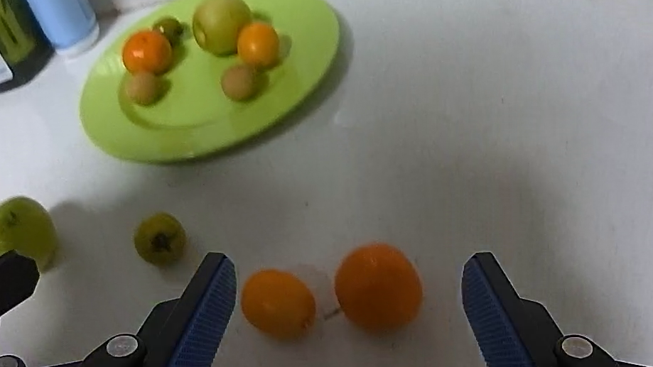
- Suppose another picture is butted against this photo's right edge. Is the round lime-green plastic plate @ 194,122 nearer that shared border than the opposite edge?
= no
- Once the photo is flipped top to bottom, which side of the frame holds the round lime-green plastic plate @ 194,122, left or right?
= left
